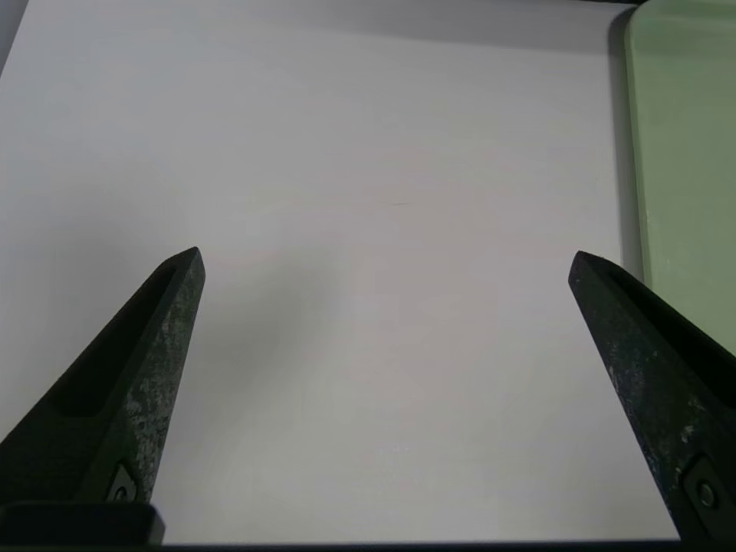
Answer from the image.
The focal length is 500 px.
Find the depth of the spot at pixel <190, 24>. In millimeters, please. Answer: The spot at pixel <190, 24> sits about 345mm away.
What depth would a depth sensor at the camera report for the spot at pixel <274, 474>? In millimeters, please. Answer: Somewhere near 258mm.
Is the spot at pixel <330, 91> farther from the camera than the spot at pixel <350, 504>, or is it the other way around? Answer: I think the spot at pixel <330, 91>.
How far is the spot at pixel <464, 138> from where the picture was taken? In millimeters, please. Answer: It's about 325mm away.
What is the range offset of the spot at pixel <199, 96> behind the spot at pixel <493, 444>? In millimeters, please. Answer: By about 59mm.
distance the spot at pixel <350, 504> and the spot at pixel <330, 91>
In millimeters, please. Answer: Roughly 255mm in a straight line.
